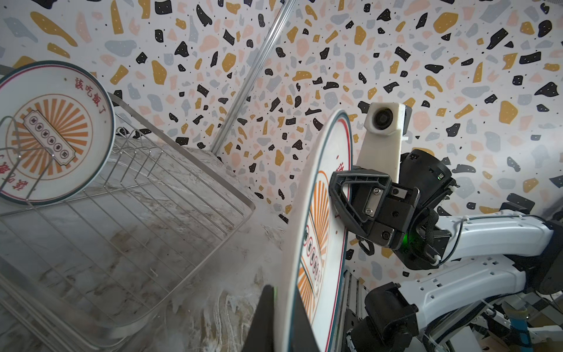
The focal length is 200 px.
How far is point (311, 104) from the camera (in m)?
0.786
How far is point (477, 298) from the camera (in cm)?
37.0
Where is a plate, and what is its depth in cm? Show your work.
Pixel: (55, 100)
Edges: (57, 61), (57, 201)
Size in the image = 201 - 61 = 140 px
Physical size ≈ 17.1 cm
Distance = focal length · physical size / size in the image = 200 · 17.1 / 140 = 24.4 cm
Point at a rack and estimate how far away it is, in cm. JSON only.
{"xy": [100, 253], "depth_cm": 27.6}
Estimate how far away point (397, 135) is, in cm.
21.4
